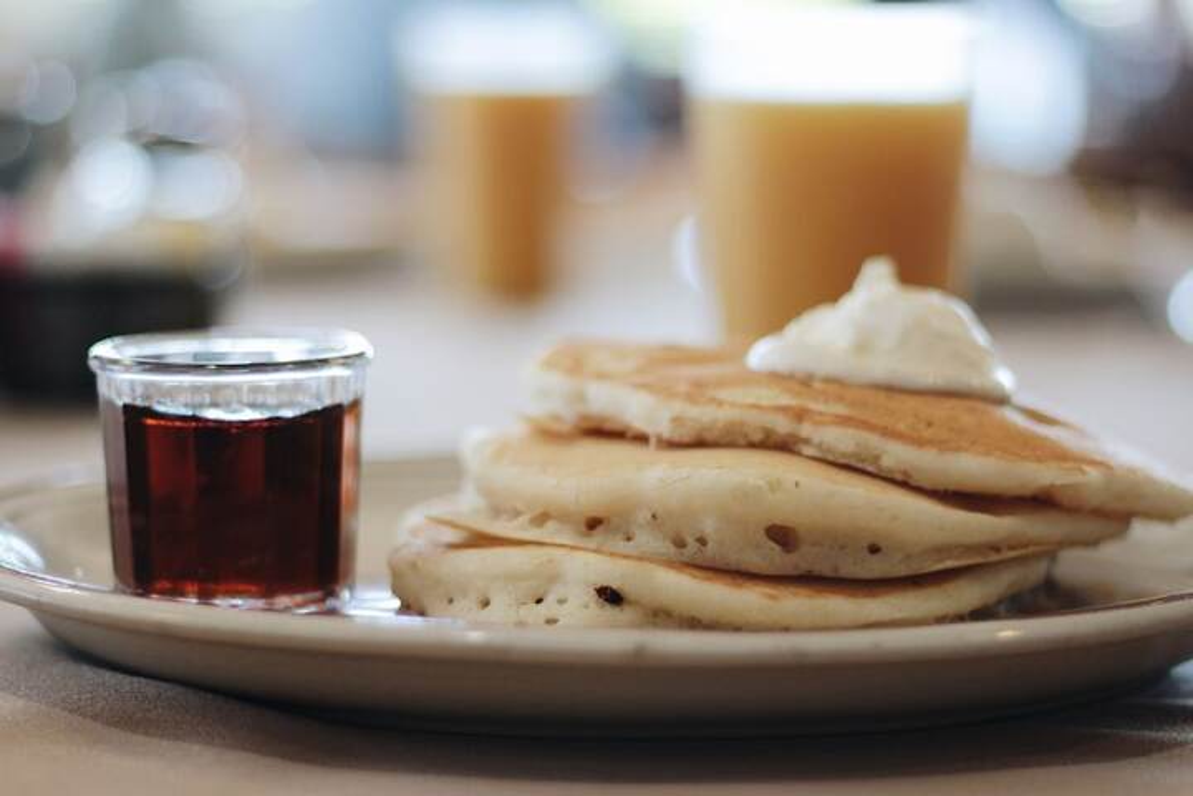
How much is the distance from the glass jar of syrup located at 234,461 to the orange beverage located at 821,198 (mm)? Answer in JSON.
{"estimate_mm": 285}
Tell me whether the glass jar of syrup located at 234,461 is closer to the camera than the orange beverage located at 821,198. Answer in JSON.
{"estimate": true}
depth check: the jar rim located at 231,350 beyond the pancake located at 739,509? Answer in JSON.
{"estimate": true}
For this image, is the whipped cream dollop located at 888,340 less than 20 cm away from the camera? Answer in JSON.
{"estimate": false}
